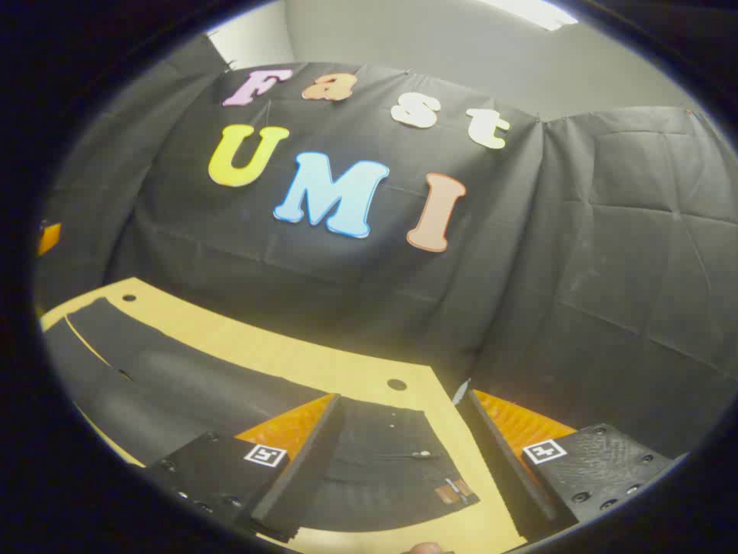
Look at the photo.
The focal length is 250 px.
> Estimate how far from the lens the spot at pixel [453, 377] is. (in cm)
It's roughly 88.2 cm from the lens.
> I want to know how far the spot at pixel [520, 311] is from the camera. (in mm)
Maybe 700 mm.
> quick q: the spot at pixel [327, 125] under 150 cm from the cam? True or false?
true
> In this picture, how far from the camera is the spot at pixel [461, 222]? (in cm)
The spot at pixel [461, 222] sits about 81.8 cm away.
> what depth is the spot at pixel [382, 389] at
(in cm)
It's 52.0 cm away.
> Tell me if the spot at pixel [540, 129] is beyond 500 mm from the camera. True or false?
true
